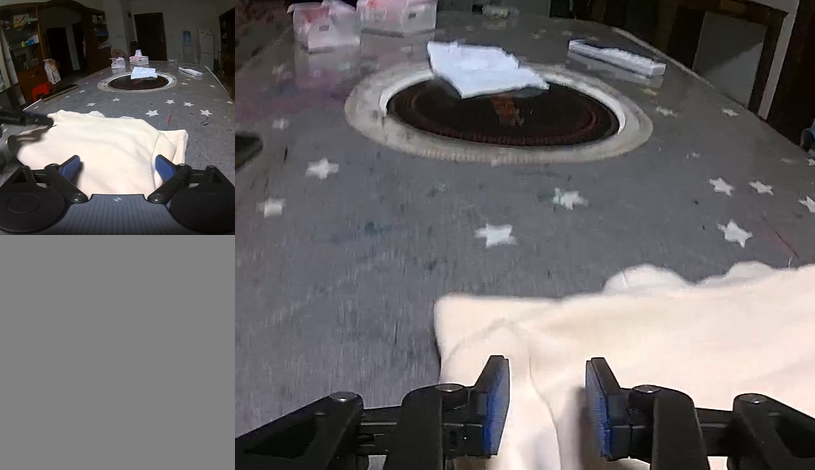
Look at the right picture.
How much distance separates the camera from the white folded cloth seen at [482, 68]?
A) 27.1 centimetres
B) 58.2 centimetres
B)
Order the round dark inset seen at [502, 114] and pixel [333, 199] by distance to the camera: which is closest?
A) the round dark inset seen at [502, 114]
B) pixel [333, 199]
B)
For the long bench seen at [298, 262] and the flat white box seen at [616, 56], which is farther from the camera?
A) the flat white box
B) the long bench
A)
What's the additional depth of pixel [805, 123] compared with pixel [346, 70]?
A) 384.5 centimetres
B) 182.3 centimetres
B)
